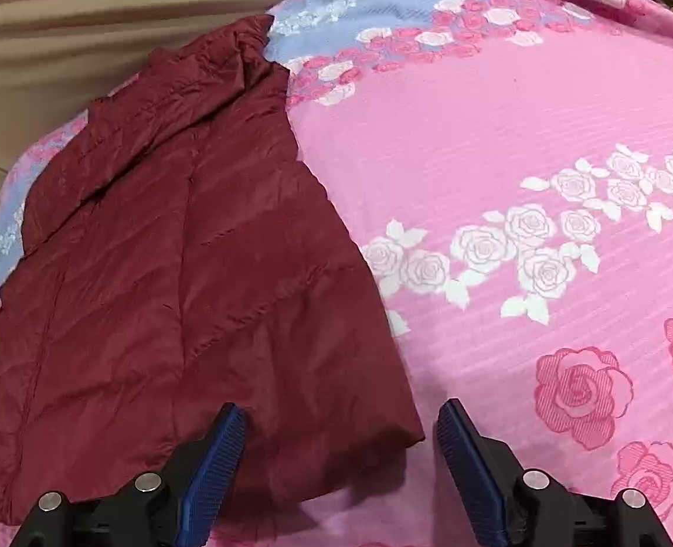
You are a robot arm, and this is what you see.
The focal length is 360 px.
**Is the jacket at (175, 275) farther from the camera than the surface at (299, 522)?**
Yes.

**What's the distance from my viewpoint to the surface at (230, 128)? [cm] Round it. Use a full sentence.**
The picture puts the surface at (230, 128) at a depth of 25 centimeters.

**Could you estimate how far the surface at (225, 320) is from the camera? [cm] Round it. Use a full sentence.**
From where the picture was taken, the surface at (225, 320) is about 14 centimeters away.

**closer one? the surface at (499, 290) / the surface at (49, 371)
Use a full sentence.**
Between the surface at (499, 290) and the surface at (49, 371), the one closer to the camera is the surface at (499, 290).

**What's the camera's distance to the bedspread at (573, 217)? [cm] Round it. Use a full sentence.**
The estimated depth of the bedspread at (573, 217) from the camera is 13 centimeters.

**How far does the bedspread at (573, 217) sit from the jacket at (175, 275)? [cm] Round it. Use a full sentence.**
Measured point to point, the jacket at (175, 275) and the bedspread at (573, 217) are 18 centimeters apart.

